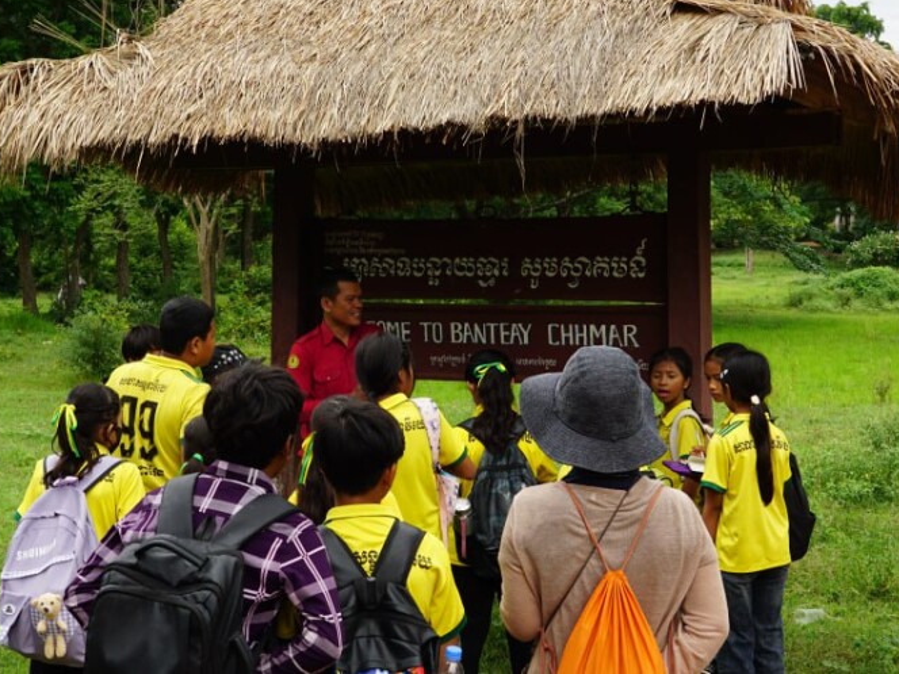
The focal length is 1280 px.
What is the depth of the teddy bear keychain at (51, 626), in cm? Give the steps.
Opposite edges: (45, 592), (56, 659)
True size: about 20.0 cm
Size in the image = sqrt((56 - 45)^2 + (659 - 592)^2) = 68 px
Depth = focal length * true size / size in the image = 1280 * 20.0 / 68 = 376.5 cm
